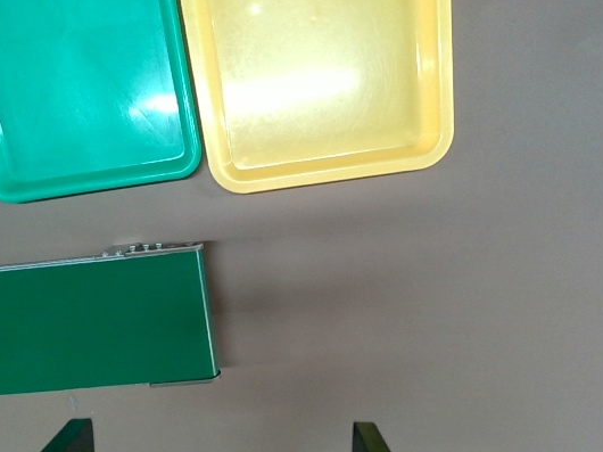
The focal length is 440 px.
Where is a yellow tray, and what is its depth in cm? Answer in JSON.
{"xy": [320, 89], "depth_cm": 48.3}
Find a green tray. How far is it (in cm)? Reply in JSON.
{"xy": [73, 85], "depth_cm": 48.9}
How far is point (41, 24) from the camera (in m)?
0.473
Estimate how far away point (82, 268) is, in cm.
47.3
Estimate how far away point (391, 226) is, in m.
0.523
